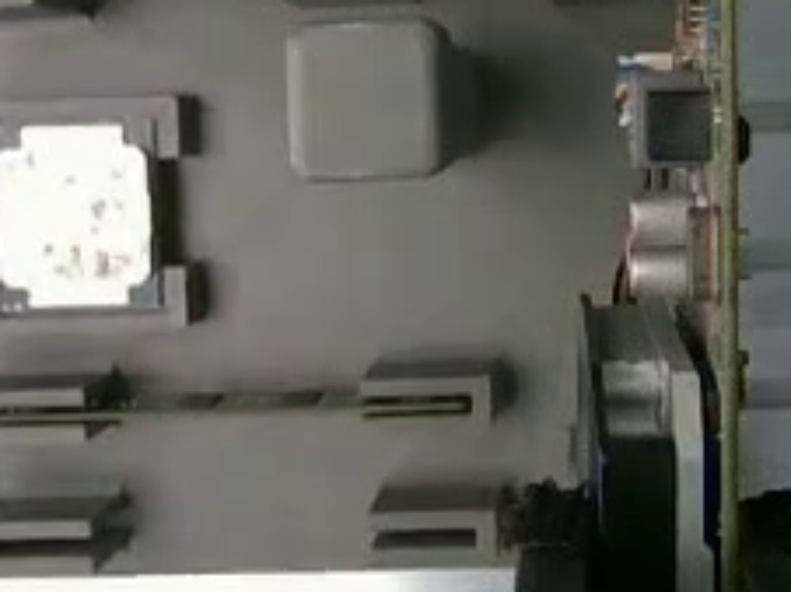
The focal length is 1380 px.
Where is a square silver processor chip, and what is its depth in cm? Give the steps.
Position in the image: (75, 201)
Edge pixels: (75, 124), (75, 310)
Size in pixels = 310 - 124 = 186 px
Physical size: about 5.1 cm
Depth = focal length * physical size / size in pixels = 1380 * 5.1 / 186 = 37.8 cm
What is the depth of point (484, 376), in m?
0.371
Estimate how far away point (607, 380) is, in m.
0.147
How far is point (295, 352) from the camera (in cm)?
39.4
